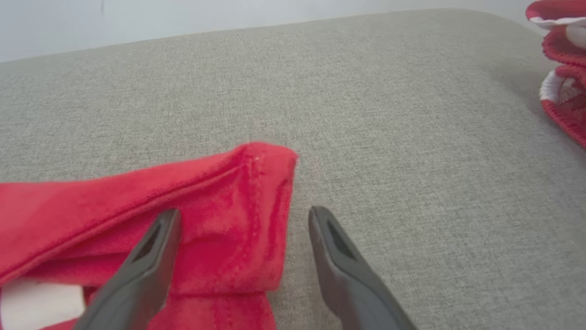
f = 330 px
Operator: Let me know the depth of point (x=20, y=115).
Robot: Roughly 20.3 cm.
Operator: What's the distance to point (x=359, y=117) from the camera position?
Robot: That's 20.1 cm.
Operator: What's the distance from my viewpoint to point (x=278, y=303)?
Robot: The camera is 11.2 cm from point (x=278, y=303).
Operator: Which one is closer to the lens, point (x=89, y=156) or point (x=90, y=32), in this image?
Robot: Closer: point (x=89, y=156)
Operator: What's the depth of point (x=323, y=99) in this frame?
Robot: I'd estimate 21.6 cm.
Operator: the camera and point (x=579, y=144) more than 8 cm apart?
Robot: Yep
